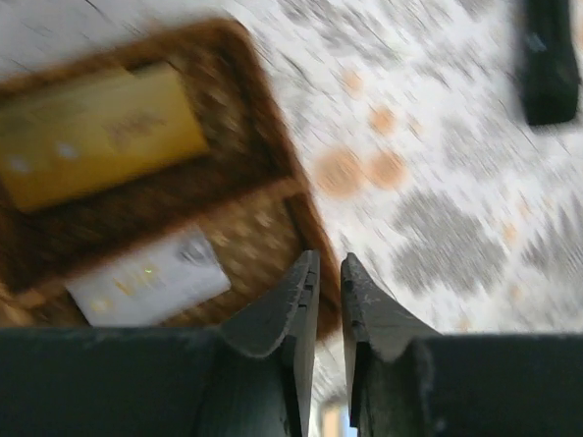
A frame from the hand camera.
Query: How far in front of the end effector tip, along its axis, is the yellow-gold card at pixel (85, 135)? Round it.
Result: 11 centimeters
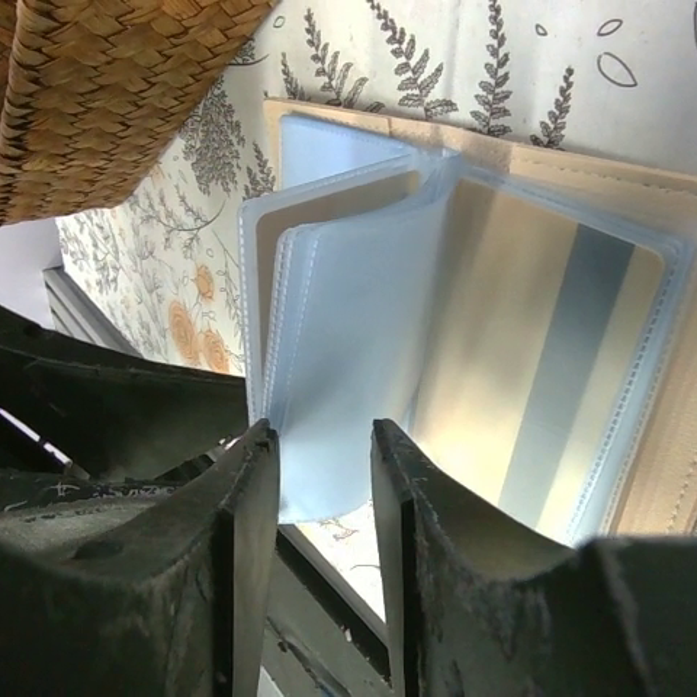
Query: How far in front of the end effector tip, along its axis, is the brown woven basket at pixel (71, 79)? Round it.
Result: 12 centimeters
